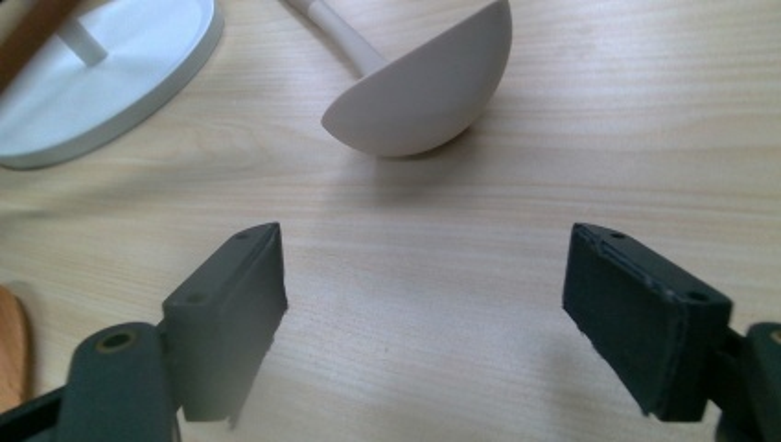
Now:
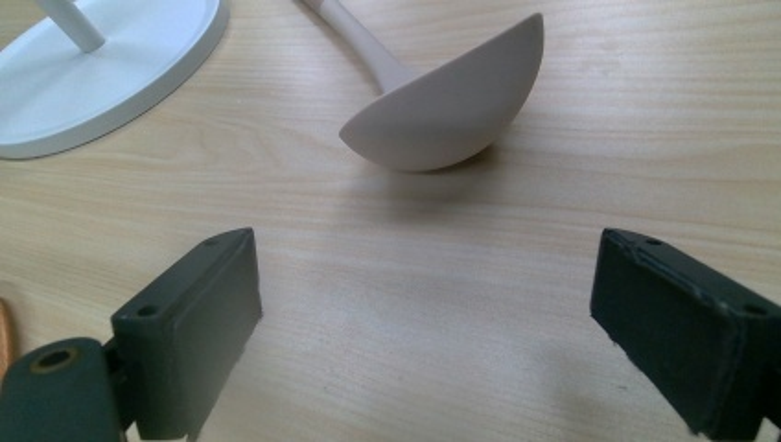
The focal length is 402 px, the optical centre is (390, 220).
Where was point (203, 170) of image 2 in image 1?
[201, 169]
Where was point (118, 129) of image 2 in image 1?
[121, 136]
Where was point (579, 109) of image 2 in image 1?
[555, 91]
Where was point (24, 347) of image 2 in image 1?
[38, 339]
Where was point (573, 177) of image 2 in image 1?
[550, 155]
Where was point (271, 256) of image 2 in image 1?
hidden
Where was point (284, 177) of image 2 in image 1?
[277, 171]
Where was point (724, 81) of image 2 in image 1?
[695, 57]
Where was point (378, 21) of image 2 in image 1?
[364, 20]
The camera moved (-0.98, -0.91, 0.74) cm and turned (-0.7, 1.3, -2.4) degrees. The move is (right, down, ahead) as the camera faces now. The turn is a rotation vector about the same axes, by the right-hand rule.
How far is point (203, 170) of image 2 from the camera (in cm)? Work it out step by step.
Same point in image 1: (201, 169)
Lens distortion: small
With the camera's turn undone = (201, 169) rotated by (0.7, -1.3, 2.4) degrees = (192, 155)
Parallax in y = 155 - 170 = -15 px
Pixels from centre = 155 - 220 = -65 px
Depth = (focal length * move down - pixels from centre * move ahead) / parallax = (402 * (-0.91) - (-65) * 0.74) / (-15) = (-365.82 - (-48.1)) / (-15) = -317.72 / (-15) = 21.2 cm
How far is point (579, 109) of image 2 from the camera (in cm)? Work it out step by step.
Same point in image 1: (555, 91)
Lens distortion: small
With the camera's turn undone = (555, 91) rotated by (0.7, -1.3, 2.4) degrees = (550, 94)
Parallax in x = 550 - 579 = -29 px
Pixels from centre = 550 - 390 = 160 px
Depth = (focal length * move right - pixels from centre * move ahead) / parallax = (402 * (-0.98) - 160 * 0.74) / (-29) = (-393.96 - 118.4) / (-29) = -512.36 / (-29) = 17.7 cm
